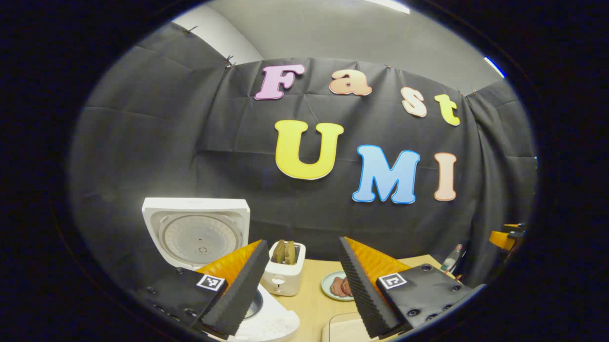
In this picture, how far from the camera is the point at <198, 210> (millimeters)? Depth: 255mm.
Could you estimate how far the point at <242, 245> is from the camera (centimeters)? I'd estimate 37.3cm.
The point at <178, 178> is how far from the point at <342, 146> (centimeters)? About 93.5cm, straight-line.
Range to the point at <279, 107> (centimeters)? Depth: 82.3cm.
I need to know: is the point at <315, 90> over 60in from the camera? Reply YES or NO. NO
